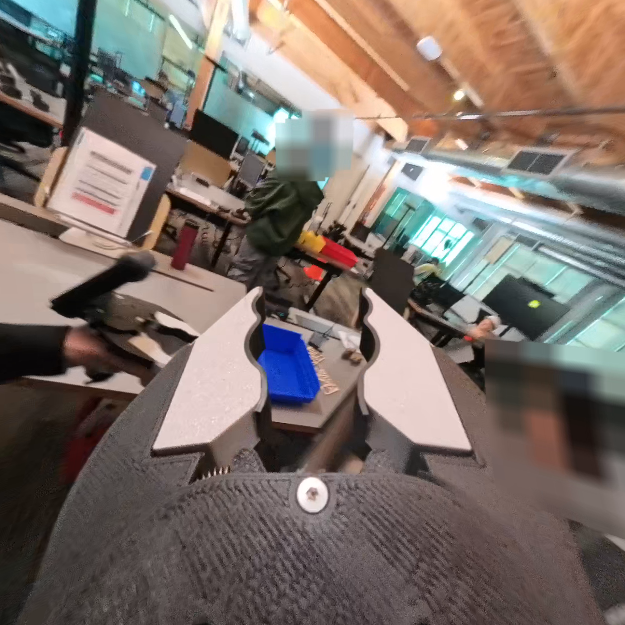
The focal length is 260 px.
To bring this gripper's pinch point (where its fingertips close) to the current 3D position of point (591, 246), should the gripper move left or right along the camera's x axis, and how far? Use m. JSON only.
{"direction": "right", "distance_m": 5.011}

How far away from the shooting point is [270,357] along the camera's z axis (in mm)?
1035

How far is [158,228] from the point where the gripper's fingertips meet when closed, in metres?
1.046

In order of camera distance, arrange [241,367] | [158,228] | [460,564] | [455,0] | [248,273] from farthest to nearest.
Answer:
[455,0] > [248,273] > [158,228] > [241,367] > [460,564]

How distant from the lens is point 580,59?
216.3 cm

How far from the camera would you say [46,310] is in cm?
67.9

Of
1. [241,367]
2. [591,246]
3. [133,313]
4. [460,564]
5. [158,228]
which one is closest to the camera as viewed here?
[460,564]

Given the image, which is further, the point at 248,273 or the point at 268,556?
the point at 248,273

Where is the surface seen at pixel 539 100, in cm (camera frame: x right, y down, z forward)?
(282.7, -264.5, 327.0)

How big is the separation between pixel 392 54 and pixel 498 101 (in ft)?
5.576

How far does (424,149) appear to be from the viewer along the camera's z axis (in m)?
4.965

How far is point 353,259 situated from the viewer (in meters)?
2.681

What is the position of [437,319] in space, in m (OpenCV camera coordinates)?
(1.518, 0.085, 3.180)

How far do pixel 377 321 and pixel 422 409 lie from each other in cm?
4.1

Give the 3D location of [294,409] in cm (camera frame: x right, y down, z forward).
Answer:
(-6.2, 32.9, 88.7)

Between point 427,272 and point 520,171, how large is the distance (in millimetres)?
1708

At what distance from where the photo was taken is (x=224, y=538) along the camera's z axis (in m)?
0.044

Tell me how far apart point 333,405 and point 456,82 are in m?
5.402

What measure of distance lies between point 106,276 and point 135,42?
22.507 ft

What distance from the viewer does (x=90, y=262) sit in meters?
0.901

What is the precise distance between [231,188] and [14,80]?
1768 millimetres

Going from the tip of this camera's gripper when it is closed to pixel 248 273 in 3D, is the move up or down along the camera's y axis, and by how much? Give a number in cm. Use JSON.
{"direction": "up", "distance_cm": 30.5}

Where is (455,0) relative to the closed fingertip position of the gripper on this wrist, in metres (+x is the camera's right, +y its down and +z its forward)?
(1.470, -3.194, 2.541)

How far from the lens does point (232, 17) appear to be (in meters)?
4.737

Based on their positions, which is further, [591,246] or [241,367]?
[591,246]

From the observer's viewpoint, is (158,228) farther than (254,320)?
Yes

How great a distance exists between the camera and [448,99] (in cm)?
425.5
